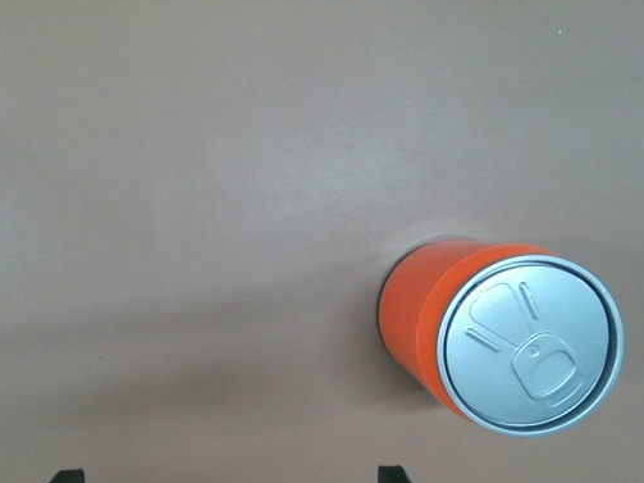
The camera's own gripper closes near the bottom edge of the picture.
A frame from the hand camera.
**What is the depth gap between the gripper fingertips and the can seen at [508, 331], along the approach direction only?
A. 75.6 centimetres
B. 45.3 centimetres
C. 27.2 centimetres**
C.

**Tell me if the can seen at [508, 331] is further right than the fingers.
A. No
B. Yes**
B.

